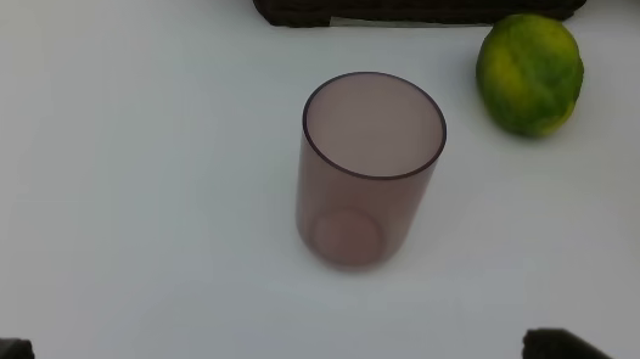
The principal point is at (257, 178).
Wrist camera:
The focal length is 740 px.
Give the mauve cup's coordinates in the camera frame, in cm, with axes x forward, y left, z up.
36.9, -5.9, 1.9
